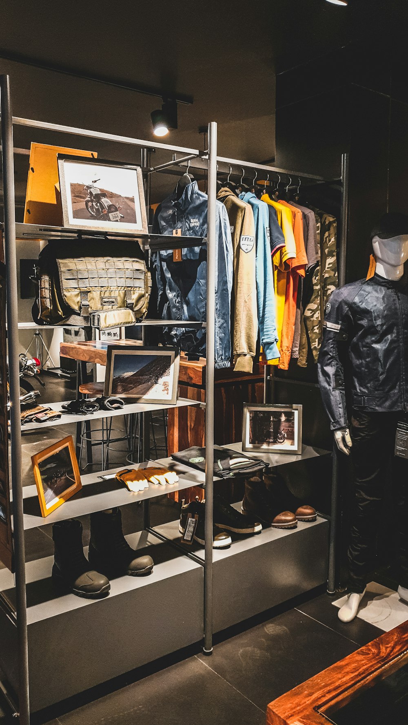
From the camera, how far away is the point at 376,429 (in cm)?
271

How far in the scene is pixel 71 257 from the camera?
2.09 m

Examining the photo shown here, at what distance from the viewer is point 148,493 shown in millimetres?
2387

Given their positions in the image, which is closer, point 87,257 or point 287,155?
point 87,257

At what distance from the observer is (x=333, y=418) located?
2.71 metres

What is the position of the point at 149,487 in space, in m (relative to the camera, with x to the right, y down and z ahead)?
(-0.25, 0.57, 2.46)

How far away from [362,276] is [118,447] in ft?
12.3

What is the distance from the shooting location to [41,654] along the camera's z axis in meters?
2.01

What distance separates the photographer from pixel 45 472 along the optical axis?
2174mm

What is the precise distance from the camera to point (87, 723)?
2.06 m

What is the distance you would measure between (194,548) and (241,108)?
327 cm

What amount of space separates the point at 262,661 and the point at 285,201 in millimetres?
2276

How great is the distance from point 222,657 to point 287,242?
1.98 m

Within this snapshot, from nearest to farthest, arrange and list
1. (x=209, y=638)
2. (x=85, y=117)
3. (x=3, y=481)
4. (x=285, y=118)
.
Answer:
(x=3, y=481) → (x=209, y=638) → (x=285, y=118) → (x=85, y=117)

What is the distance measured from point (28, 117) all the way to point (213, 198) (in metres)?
3.10

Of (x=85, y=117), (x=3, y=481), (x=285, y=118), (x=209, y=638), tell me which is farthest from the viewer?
(x=85, y=117)

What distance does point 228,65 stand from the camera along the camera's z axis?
330 cm

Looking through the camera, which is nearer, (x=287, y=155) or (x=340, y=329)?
(x=340, y=329)

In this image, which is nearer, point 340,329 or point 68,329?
point 340,329

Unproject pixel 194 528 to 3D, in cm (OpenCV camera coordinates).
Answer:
(-5, 82, 268)

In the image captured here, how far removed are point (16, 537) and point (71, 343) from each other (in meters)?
3.90

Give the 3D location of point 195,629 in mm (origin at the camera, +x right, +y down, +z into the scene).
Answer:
(-40, 1221, 2490)

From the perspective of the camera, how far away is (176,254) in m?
2.69
